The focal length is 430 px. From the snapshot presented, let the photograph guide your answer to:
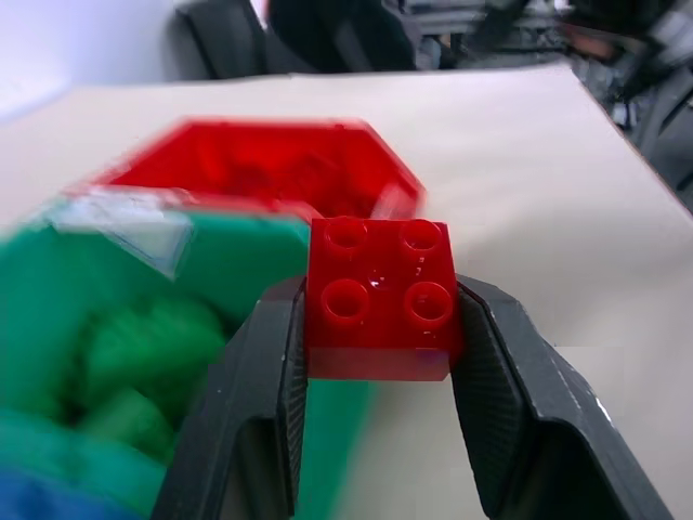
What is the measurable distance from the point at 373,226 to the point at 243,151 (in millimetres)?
238

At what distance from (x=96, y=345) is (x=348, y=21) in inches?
31.61

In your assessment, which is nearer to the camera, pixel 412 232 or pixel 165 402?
pixel 412 232

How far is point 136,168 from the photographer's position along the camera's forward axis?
26.5cm

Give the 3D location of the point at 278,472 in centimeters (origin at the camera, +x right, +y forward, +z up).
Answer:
(-1.0, 6.4, -3.2)

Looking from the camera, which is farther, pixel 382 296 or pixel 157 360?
pixel 157 360

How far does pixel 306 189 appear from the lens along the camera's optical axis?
0.977 ft

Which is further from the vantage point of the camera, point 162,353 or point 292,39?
point 292,39

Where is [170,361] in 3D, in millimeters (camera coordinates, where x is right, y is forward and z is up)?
(-79, 191, -45)

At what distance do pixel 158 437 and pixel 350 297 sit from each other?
128 millimetres

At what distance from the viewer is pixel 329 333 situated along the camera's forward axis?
3.46 inches

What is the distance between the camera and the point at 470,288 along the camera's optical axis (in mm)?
88

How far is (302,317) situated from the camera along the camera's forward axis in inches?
3.34

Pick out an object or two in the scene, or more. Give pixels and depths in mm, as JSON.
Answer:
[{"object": "glossy red studded block", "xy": [380, 298], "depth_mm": 91}]

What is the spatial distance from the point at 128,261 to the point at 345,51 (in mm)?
754

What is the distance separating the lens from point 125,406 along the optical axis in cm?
17.7

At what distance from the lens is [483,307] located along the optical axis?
8.0 centimetres

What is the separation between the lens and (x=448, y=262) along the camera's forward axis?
0.095 meters
